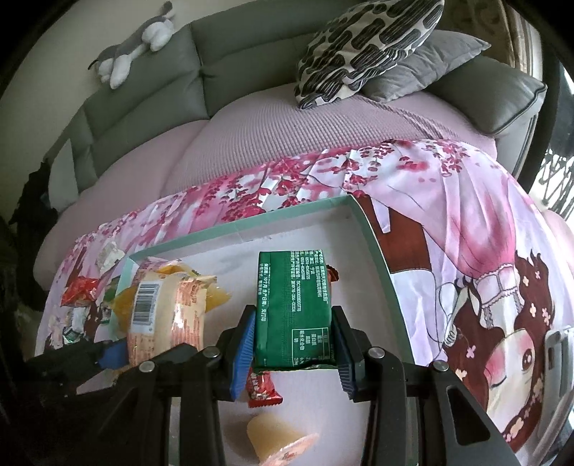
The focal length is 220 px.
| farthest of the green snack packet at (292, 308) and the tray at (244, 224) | the tray |
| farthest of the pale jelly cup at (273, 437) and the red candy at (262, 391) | the red candy |
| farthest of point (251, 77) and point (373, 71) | point (251, 77) |
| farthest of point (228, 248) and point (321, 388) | point (228, 248) |
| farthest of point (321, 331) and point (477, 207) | point (477, 207) |
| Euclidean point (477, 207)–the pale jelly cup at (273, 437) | 11.6in |
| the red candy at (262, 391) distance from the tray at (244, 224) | 6.2in |
